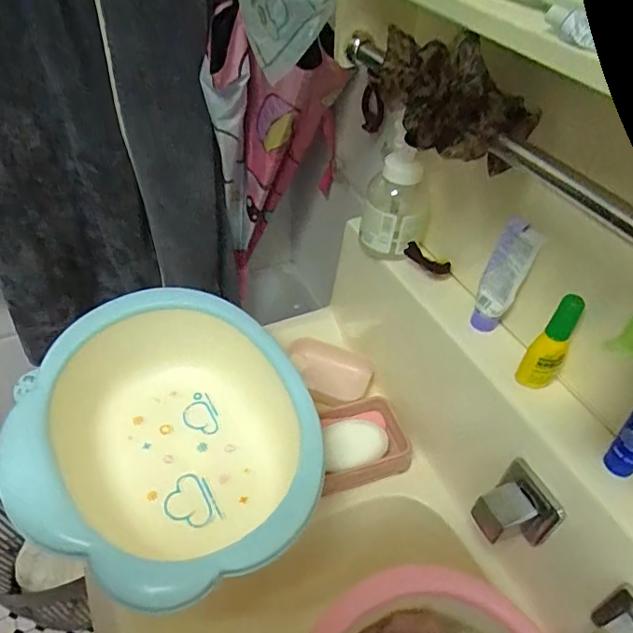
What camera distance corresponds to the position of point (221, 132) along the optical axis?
2.457 feet

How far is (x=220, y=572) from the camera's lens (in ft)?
1.450

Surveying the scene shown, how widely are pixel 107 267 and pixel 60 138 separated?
210 millimetres

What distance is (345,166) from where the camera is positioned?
0.803m

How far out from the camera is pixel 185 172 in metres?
0.805

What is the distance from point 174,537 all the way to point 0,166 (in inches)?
20.33

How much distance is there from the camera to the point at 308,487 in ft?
1.564

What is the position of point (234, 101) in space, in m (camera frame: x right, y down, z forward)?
(-0.107, -0.282, 0.709)

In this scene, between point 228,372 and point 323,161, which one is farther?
point 323,161

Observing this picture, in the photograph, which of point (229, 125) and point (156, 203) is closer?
point (229, 125)

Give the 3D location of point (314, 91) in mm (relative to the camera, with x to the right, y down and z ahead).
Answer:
(-3, -274, 660)

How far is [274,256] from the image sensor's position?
1.122m

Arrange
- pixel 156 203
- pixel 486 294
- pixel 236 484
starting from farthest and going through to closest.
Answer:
pixel 156 203 → pixel 236 484 → pixel 486 294

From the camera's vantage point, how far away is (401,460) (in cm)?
59.8

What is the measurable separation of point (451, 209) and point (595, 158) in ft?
0.491

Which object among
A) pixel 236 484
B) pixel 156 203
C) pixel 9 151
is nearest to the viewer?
pixel 236 484

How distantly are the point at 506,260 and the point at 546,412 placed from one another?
0.142m

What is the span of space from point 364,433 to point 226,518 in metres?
0.170

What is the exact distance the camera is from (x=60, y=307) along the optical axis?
853 millimetres

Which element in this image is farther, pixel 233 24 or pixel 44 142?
pixel 44 142

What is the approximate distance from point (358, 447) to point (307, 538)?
0.114 m

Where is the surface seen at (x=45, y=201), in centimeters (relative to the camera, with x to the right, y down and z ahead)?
(-38.2, -16.2, 76.2)

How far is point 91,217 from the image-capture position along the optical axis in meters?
0.816
